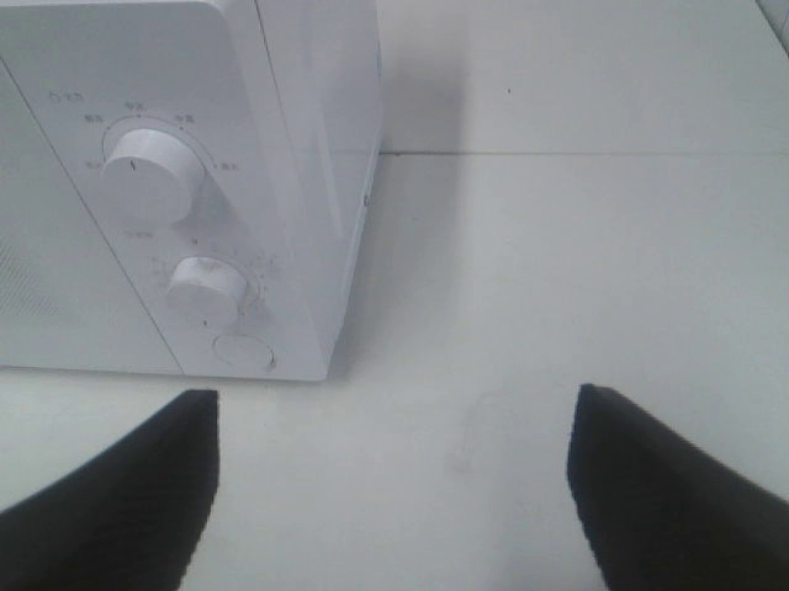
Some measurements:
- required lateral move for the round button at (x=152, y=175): left
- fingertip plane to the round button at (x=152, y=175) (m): 0.146
